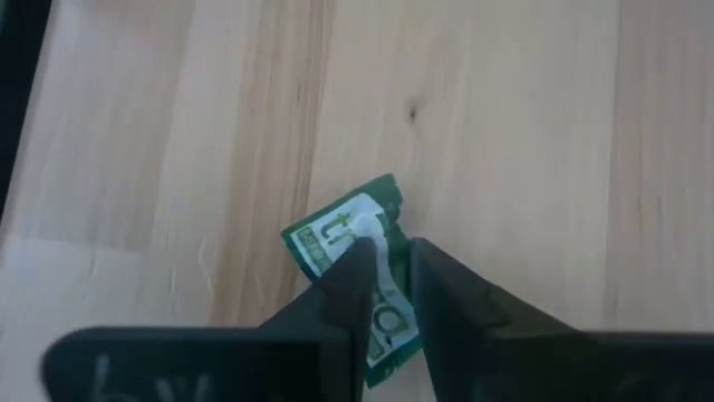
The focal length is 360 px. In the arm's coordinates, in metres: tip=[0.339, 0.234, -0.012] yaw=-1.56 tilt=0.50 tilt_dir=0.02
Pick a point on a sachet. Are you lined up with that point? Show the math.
Sachet: pixel (385, 269)
Spot straight below the gripper: (391, 262)
Offset right in the image ≈ -0.002 m
Offset up in the image ≈ -0.002 m
Image right, in the arm's axes = (cos(yaw), sin(yaw)) = (cos(-1.56), sin(-1.56)) = (0.011, -1.000)
Image up, in the arm's axes = (-sin(yaw), cos(yaw)) = (1.000, 0.011)
Move = offset right · image right + offset up · image up = -0.002 · (0.011, -1.000) + (-0.002) · (1.000, 0.011) = (-0.002, 0.002) m
Target = tip + move = (0.339, 0.234) + (-0.002, 0.002) = (0.337, 0.236) m
Distance to move = √((-0.002)² + 0.002²) = 0.003 m
Lined up (within 0.02 m)? 0.003 < 0.02, so yes
